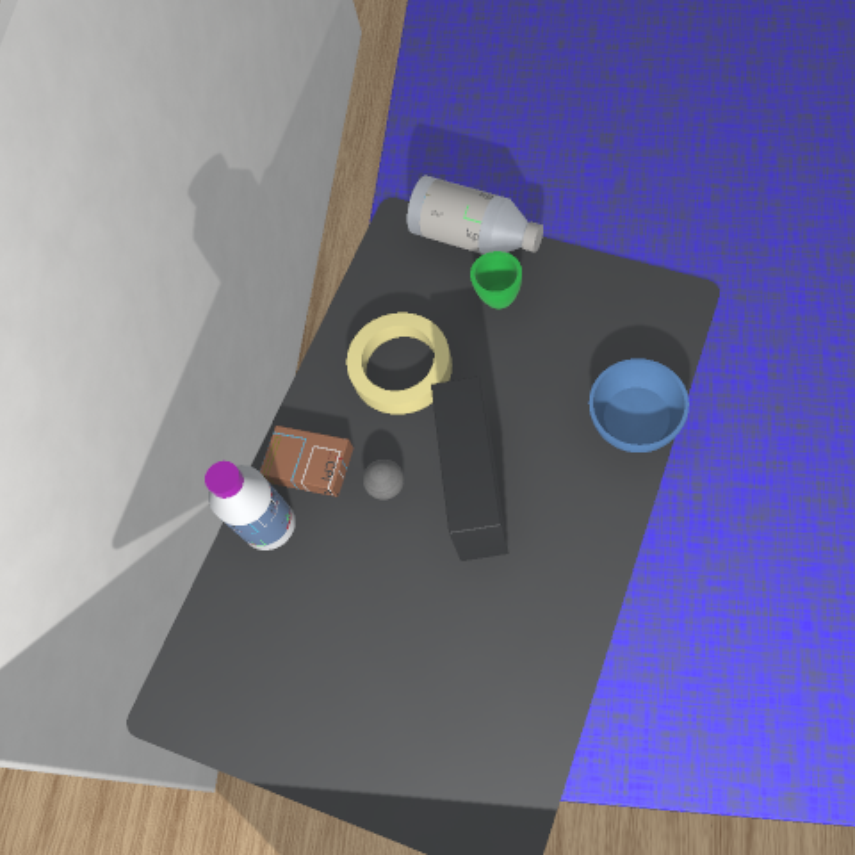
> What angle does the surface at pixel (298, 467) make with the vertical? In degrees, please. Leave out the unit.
90
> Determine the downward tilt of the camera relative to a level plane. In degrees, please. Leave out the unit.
65
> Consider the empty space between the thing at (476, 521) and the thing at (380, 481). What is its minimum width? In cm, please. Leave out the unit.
4.4
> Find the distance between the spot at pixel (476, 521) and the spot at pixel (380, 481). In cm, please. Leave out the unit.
12.8
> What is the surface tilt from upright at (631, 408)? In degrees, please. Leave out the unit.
90
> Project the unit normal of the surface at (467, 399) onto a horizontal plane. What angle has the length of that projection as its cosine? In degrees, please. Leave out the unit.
90
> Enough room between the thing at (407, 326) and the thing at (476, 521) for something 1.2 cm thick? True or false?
True.
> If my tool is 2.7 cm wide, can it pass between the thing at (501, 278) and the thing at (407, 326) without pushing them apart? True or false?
True.
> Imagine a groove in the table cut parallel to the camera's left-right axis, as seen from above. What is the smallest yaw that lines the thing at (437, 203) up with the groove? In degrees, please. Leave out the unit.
23
